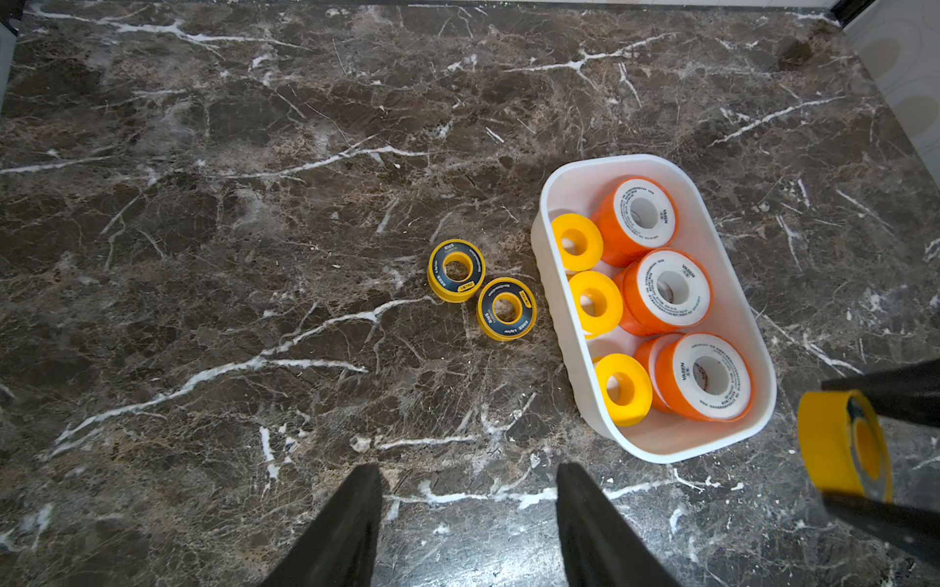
To stack the sealing tape spool at (455, 290) on top of the plain yellow spool at (628, 410), which way across the picture must the sealing tape spool at (455, 290) be moved, left or right?
A. left
B. right
Answer: B
Would a block dropped immediately to the image-left of the plain yellow spool at (628, 410) crowd the space between the plain yellow spool at (628, 410) and the sealing tape spool at (455, 290)?
A. yes
B. no
Answer: A
